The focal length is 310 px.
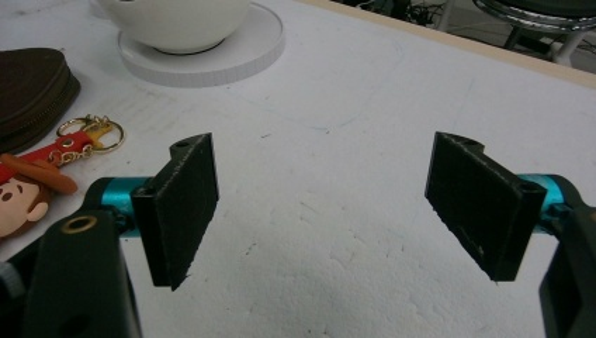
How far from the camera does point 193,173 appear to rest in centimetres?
9.1

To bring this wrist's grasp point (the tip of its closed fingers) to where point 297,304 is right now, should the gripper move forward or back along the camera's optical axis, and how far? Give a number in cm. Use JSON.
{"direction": "forward", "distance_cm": 4.0}

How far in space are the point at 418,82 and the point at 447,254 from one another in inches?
6.79

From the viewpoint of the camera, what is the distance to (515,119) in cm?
25.2

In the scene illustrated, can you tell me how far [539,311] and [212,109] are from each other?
24.7 centimetres

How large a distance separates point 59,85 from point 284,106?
0.579 ft

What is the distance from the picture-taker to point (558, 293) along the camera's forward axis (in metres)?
0.066

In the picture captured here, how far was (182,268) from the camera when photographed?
82mm

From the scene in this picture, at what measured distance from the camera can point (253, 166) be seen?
0.212 metres

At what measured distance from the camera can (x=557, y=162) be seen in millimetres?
221

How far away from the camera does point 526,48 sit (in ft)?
5.299

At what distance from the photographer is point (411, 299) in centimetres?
15.6

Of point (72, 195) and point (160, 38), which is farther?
point (160, 38)

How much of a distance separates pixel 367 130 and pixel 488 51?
0.698 ft

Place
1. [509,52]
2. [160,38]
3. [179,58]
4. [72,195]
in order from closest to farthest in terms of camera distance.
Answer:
[72,195], [160,38], [179,58], [509,52]

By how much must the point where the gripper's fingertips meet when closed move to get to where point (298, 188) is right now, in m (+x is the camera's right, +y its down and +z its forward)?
(-0.008, 0.006, 0.088)

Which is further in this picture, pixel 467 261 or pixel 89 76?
pixel 89 76

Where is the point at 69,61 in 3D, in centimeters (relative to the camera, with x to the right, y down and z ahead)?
(-22.3, -10.5, 29.6)

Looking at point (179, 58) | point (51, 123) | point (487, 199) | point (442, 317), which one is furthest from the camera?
point (179, 58)

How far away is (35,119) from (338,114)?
223mm

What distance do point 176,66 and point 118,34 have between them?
9.3 cm

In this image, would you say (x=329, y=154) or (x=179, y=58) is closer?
(x=329, y=154)

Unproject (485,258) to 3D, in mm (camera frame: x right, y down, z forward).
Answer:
(51, 24, 82)

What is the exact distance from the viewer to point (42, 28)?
1.110 ft

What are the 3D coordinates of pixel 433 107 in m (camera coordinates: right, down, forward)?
(0.116, -0.052, 0.259)

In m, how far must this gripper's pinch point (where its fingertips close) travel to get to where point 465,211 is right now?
0.047

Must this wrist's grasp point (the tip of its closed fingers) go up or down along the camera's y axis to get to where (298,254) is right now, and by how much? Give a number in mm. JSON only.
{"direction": "down", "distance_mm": 41}
